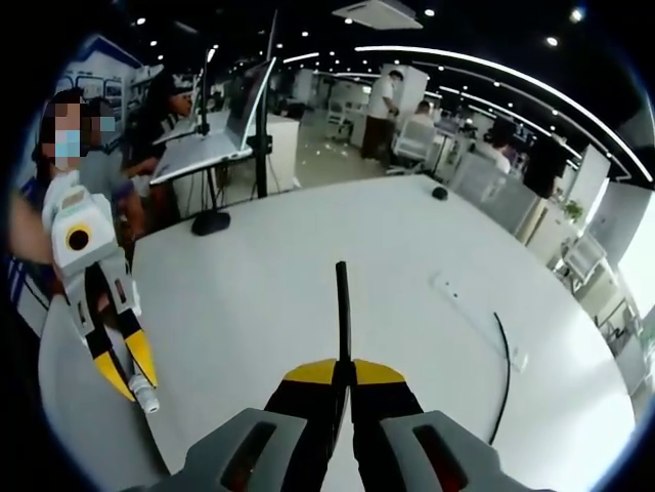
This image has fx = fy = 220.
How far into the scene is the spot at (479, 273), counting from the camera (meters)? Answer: 0.482 m
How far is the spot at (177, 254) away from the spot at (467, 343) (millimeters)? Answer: 608 mm
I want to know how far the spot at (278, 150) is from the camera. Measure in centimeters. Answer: 175.5 cm
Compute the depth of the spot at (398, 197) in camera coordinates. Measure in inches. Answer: 28.1 in
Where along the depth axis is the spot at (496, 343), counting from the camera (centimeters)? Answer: 32.5 cm
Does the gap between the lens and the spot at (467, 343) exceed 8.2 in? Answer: Yes
